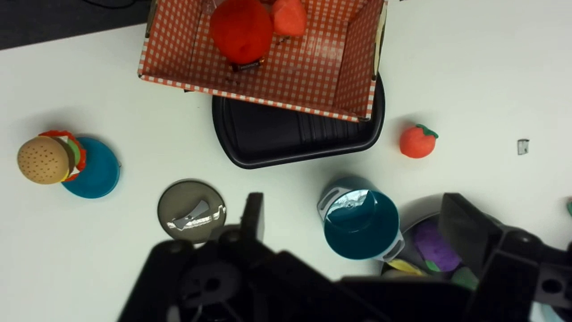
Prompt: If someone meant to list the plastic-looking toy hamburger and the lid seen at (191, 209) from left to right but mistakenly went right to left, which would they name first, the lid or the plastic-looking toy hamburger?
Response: The lid

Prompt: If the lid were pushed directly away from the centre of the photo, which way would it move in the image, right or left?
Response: Left

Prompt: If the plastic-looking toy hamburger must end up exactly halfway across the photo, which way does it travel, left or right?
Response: Right

